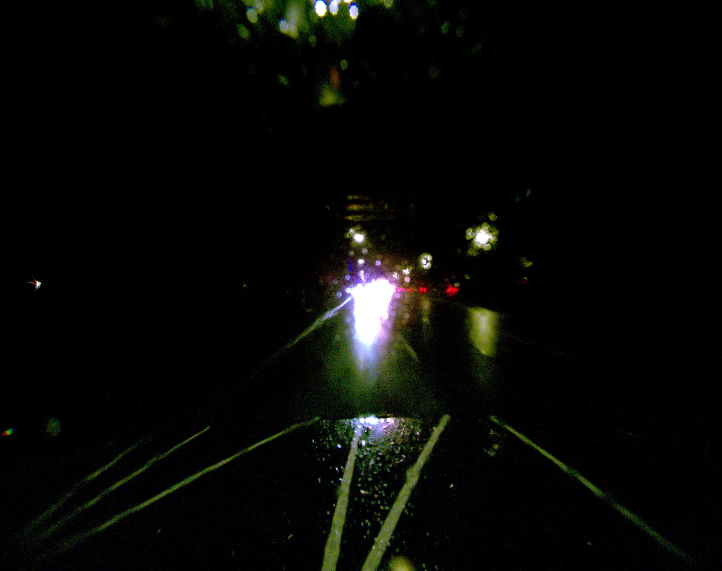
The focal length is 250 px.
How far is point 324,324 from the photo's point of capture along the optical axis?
37.2 feet

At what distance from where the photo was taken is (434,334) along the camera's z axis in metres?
8.50

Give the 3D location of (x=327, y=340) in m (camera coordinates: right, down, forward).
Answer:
(-1.05, 1.60, 7.73)

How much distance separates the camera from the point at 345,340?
25.6 feet

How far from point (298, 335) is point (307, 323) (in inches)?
85.7

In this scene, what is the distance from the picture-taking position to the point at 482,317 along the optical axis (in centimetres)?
1214

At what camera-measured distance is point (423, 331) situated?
29.8ft

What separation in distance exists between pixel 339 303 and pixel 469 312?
10909 mm

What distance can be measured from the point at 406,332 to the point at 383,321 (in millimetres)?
3167

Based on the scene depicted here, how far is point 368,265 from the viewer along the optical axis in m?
57.7

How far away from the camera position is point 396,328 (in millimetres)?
9732

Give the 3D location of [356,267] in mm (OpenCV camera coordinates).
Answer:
(-1315, -4941, 59140)

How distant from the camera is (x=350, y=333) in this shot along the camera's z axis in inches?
345

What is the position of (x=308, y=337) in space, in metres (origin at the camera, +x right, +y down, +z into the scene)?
(-1.78, 1.64, 8.40)

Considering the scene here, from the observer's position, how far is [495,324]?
990 cm

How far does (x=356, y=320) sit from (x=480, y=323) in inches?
212
